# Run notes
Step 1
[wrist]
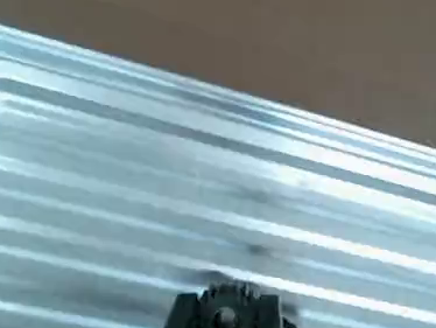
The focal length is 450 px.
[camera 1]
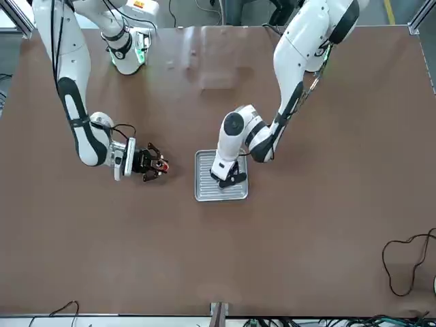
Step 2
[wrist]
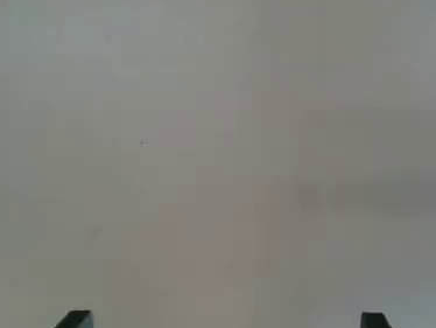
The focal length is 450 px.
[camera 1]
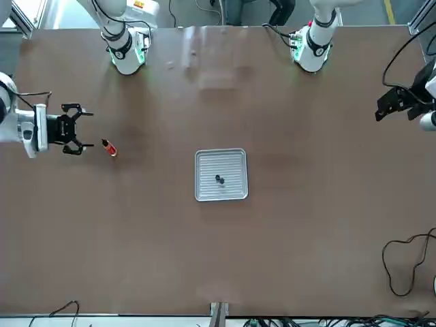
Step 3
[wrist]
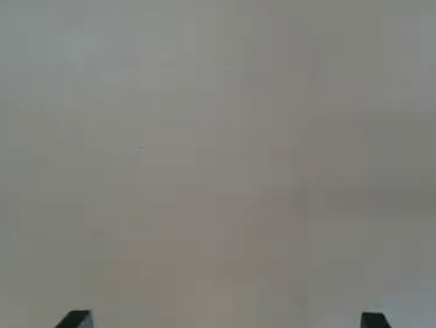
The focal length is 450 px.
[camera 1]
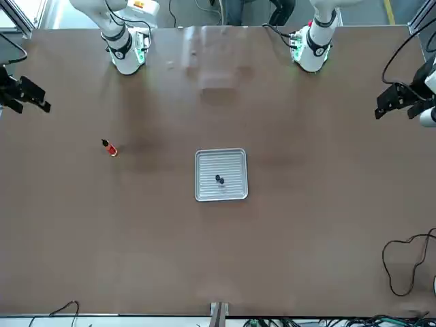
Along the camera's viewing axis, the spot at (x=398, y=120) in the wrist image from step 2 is 59.8 cm out.
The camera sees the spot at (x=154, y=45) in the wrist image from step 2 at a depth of 60.9 cm.
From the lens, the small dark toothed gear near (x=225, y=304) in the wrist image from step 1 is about 14.7 cm away.
